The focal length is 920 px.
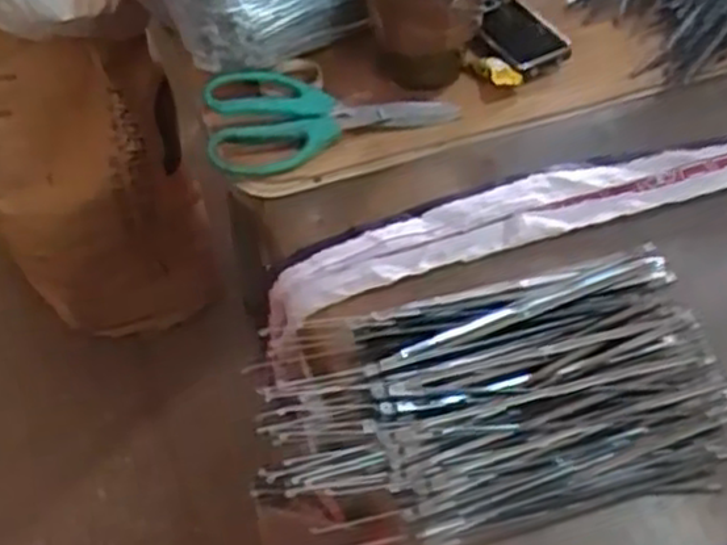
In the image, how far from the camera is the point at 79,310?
1.291 metres

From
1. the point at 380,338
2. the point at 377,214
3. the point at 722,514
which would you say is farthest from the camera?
the point at 377,214

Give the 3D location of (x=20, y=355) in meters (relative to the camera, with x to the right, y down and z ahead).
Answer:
(-0.492, 0.119, 1.302)

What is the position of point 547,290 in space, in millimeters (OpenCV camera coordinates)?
(109, 11, 552)

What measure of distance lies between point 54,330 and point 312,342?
879mm

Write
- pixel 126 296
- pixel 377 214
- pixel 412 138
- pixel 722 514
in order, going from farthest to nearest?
pixel 126 296
pixel 412 138
pixel 377 214
pixel 722 514

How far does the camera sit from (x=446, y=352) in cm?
51.6

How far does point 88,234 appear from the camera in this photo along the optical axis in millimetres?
1170

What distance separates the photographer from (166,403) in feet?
4.084

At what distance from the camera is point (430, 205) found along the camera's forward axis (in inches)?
24.16

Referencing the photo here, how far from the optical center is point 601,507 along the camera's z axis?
0.476m

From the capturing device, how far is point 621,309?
0.541 m

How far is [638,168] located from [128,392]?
2.763 ft

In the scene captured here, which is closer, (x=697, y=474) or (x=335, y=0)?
(x=697, y=474)

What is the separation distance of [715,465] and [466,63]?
0.369 meters

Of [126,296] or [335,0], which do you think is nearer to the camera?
[335,0]

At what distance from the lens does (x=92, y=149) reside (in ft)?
3.590

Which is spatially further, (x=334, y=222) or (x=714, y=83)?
(x=714, y=83)

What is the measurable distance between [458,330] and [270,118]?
23.5 centimetres

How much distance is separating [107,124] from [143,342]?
0.365 m

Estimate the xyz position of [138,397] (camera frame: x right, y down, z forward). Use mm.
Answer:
(-311, 173, 1261)

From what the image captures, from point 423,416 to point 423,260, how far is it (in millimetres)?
133

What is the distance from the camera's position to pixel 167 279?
1271 mm
